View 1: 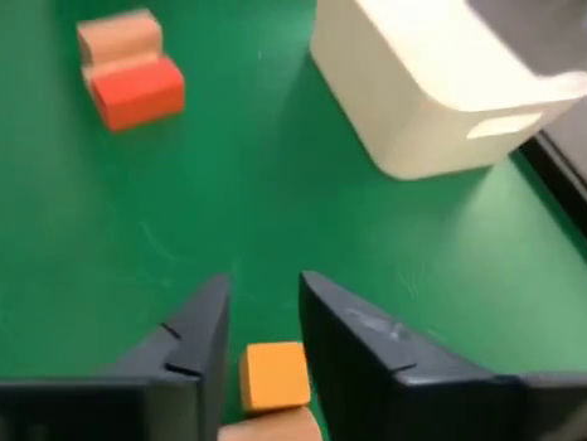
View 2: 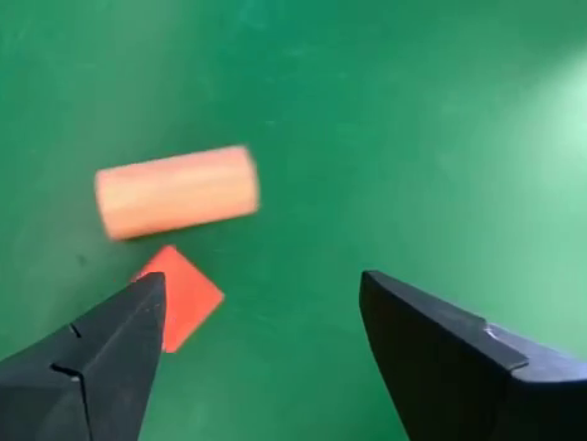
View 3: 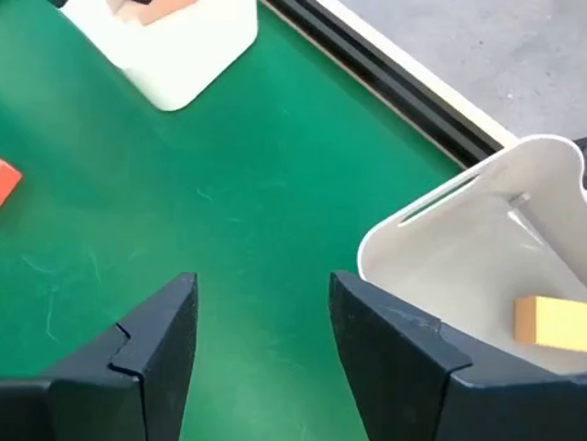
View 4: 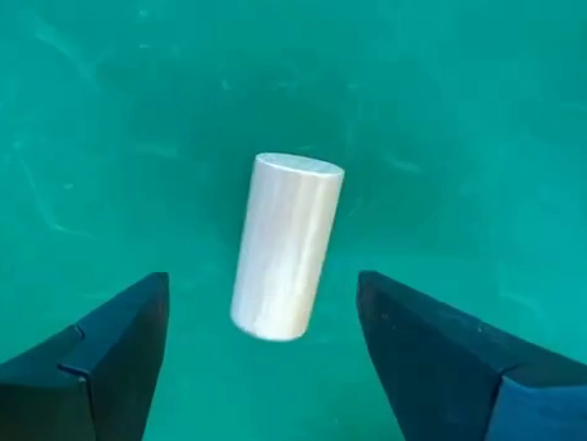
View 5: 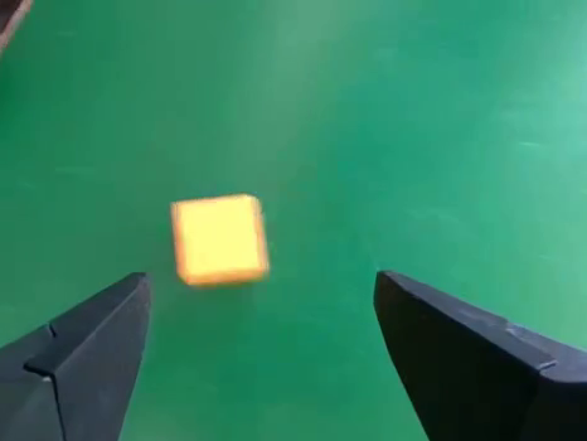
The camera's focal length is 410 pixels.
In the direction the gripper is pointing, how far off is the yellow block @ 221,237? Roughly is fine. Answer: 2 in along the approach axis.
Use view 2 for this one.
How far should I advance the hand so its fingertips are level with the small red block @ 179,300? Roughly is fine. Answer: Close to 2 in.
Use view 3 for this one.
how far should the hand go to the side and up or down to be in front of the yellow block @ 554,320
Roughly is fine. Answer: 7 in right and 3 in down in the gripper frame.
